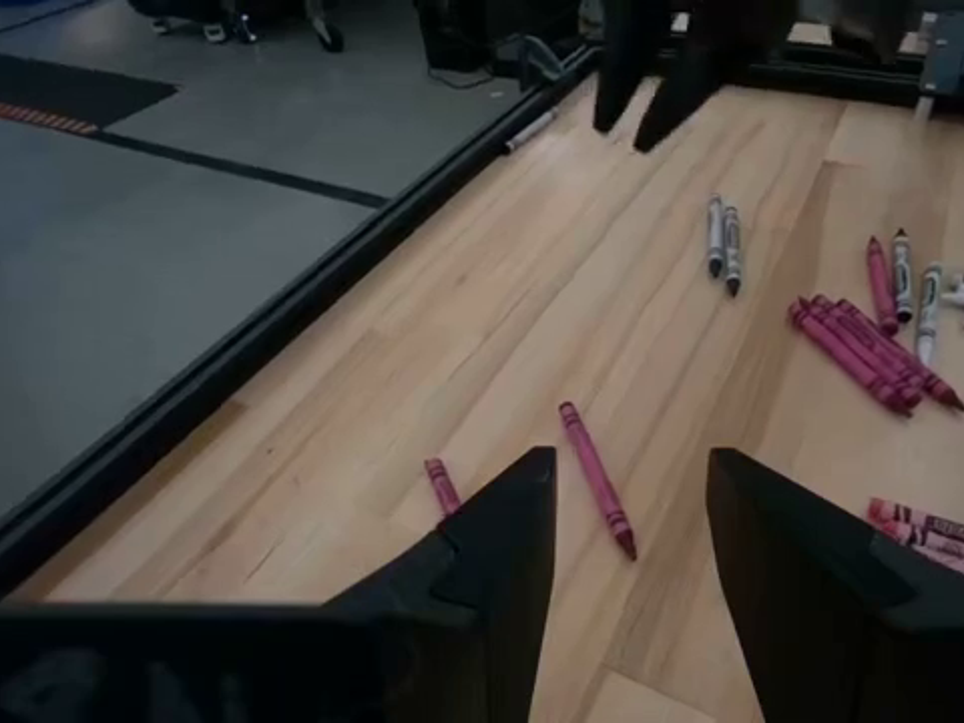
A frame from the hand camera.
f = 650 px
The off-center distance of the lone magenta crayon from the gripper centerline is 3 mm left.
